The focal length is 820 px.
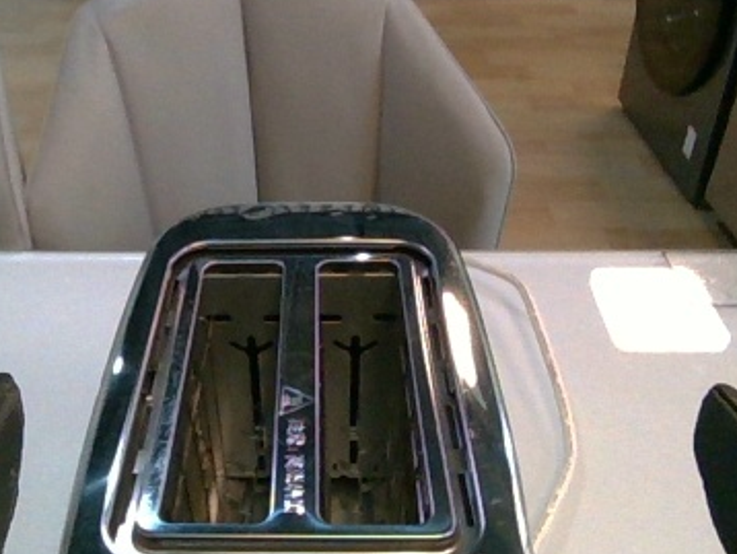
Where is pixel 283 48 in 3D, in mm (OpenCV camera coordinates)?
(-91, -243, 854)

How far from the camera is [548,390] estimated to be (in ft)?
1.912

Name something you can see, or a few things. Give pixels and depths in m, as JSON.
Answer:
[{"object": "silver toaster", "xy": [291, 443], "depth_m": 0.287}]

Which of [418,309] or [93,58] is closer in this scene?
[418,309]

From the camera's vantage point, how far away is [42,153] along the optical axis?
0.755m

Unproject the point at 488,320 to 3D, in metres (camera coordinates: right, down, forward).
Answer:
(0.090, 0.032, 0.640)

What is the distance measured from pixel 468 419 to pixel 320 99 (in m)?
0.627

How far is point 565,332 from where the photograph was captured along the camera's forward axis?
63.4 cm

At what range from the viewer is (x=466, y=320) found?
35.0 centimetres

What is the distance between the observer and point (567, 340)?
627 mm

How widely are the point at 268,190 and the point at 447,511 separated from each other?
66.9cm

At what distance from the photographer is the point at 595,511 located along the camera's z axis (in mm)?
505

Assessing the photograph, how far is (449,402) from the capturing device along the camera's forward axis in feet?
1.027

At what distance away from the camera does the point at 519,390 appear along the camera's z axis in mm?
581

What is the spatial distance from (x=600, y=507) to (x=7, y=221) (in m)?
0.552

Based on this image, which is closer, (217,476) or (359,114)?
(217,476)

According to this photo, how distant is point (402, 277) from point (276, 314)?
0.061 meters

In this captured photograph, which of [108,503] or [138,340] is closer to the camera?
[108,503]
